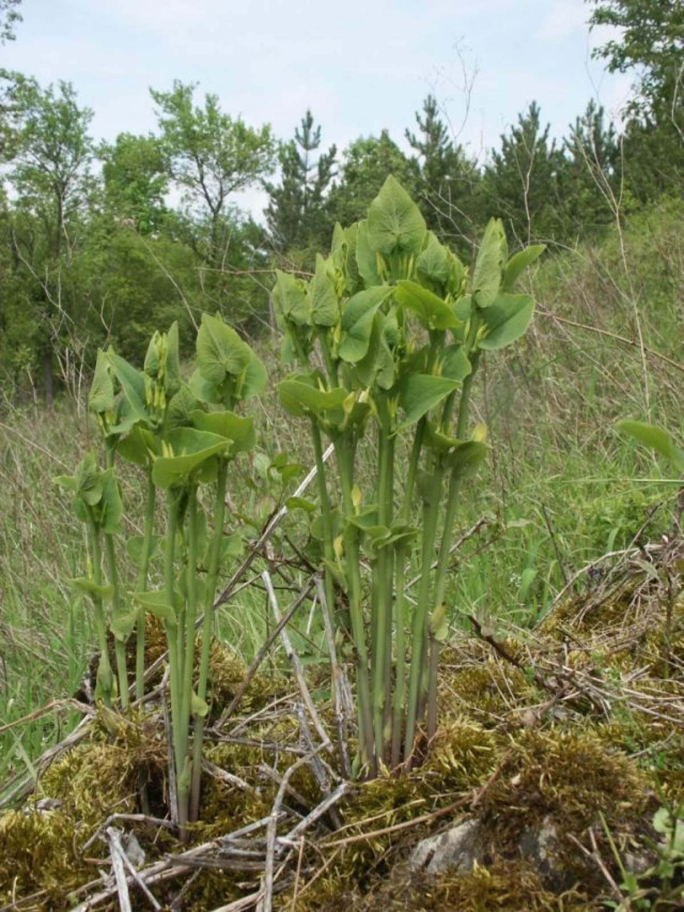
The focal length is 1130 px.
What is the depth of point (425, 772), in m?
0.918
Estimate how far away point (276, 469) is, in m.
1.052
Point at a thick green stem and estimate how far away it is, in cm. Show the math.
Location: (447, 552)
Opposite edges: (428, 735), (474, 355)
Size in pixels = √((474 − 428)² + (735 − 355)²) = 383 px
Real size ≈ 32.2 cm
Distance = focal length × real size ÷ size in pixels = 1130 × 32.2 ÷ 383 = 95.0 cm
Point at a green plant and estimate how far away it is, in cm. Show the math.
Location: (415, 400)
Opposite edges: (374, 770), (401, 190)
Size in pixels = √((401 − 374)² + (770 − 190)²) = 581 px
Real size ≈ 47.5 cm
Distance = focal length × real size ÷ size in pixels = 1130 × 47.5 ÷ 581 = 92.4 cm
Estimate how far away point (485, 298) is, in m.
0.906
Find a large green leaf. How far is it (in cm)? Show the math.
Location: (490, 264)
Opposite edges: (483, 307), (497, 219)
Size in pixels = √((497 − 483)² + (307 − 219)²) = 89 px
Real size ≈ 7.1 cm
Distance = focal length × real size ÷ size in pixels = 1130 × 7.1 ÷ 89 = 90.1 cm
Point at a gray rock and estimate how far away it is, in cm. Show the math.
Location: (448, 850)
Opposite edges: (410, 866), (478, 834)
Size in pixels = √((478 − 410)² + (866 − 834)²) = 75 px
Real size ≈ 5.8 cm
Distance = focal length × real size ÷ size in pixels = 1130 × 5.8 ÷ 75 = 87.4 cm
